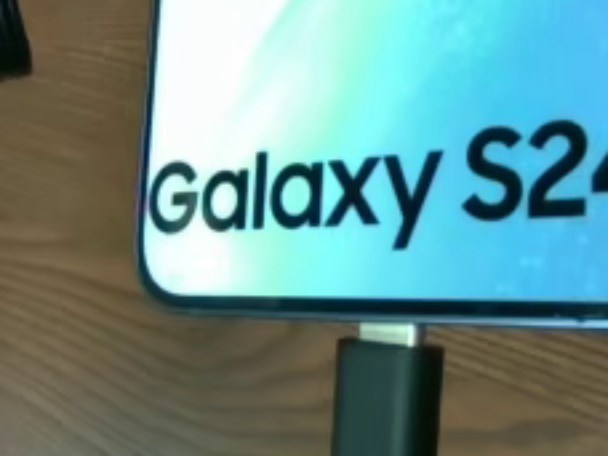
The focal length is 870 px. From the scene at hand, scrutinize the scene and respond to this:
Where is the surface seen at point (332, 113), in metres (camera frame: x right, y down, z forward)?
(0.003, -0.012, 0.094)

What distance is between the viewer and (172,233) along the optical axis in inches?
4.20

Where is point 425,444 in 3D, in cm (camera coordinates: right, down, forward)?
(1.2, 2.1, 8.3)

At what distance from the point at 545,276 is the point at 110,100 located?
366 mm

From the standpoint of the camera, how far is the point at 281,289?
0.095 metres

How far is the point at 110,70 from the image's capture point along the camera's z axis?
0.424 metres

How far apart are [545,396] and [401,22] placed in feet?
0.548

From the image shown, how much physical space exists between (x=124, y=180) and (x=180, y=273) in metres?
0.301

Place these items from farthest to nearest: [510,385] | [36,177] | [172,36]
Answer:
[36,177], [510,385], [172,36]

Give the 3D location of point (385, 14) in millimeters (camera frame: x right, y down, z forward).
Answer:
(9, -23, 92)

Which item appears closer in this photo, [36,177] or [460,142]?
[460,142]

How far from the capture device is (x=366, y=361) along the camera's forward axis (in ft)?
0.284

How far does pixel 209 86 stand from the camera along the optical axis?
0.106m

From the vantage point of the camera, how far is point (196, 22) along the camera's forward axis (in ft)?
0.358

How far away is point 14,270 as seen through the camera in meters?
0.461

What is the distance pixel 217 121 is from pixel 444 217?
3.3cm

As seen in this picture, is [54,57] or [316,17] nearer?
[316,17]

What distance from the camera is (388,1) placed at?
9.2 cm

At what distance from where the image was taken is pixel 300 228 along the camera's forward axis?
9.5 cm

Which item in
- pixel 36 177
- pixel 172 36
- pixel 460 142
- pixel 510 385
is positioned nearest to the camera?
pixel 460 142

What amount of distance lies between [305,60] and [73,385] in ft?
1.104

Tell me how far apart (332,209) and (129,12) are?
35.2 cm

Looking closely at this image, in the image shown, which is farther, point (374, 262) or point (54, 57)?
point (54, 57)
